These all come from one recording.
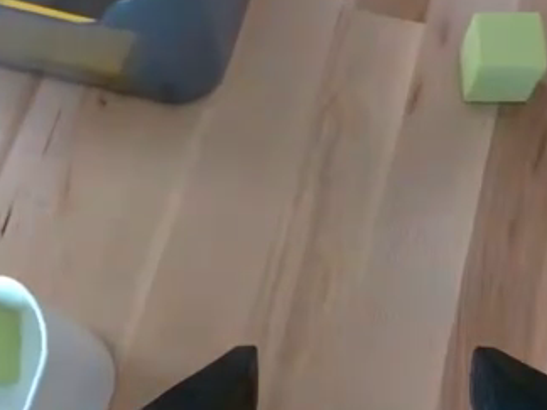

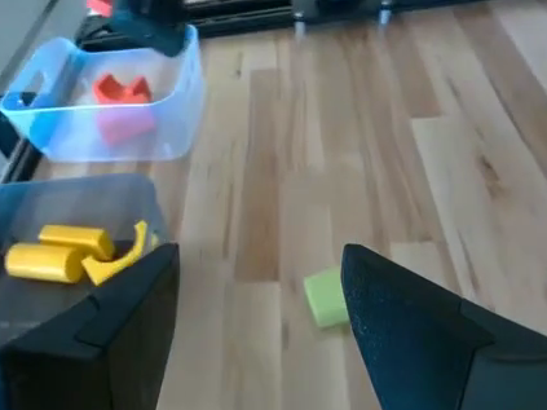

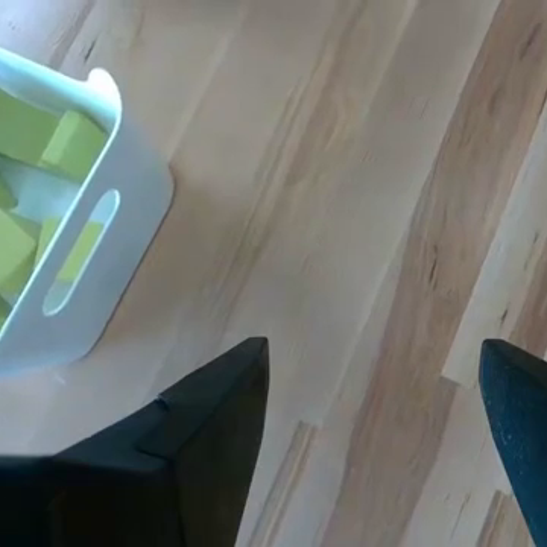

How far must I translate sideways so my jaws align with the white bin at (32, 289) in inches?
left by 4.9
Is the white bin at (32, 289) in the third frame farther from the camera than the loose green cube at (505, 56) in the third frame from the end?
no
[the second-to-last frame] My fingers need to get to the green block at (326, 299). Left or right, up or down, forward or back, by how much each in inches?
right by 2.2 / down by 4.5 / forward by 5.9
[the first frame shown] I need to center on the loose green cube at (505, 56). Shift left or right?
right
